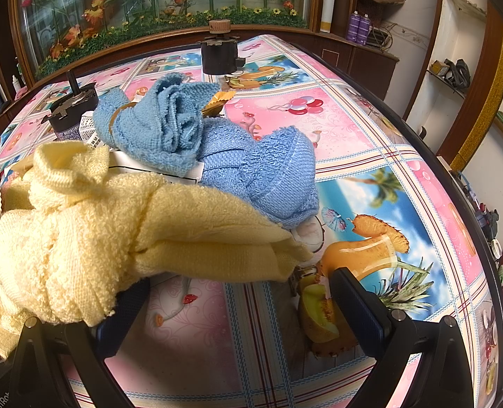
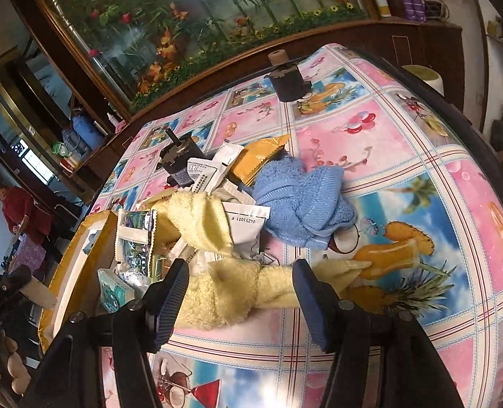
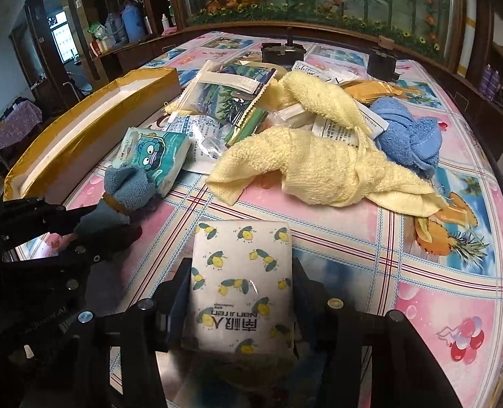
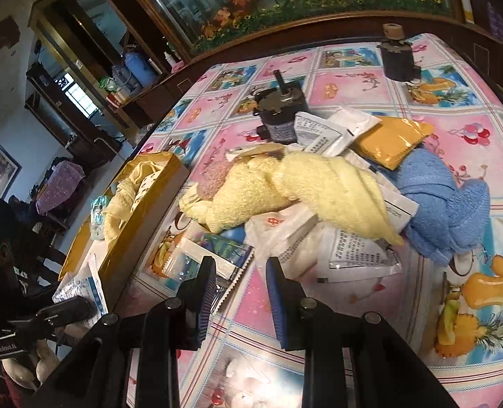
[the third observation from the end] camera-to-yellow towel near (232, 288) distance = 14.1 cm
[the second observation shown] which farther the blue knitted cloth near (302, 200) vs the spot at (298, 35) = The spot at (298, 35)
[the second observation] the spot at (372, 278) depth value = 13.6 cm
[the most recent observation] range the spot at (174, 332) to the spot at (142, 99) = 189.5 cm
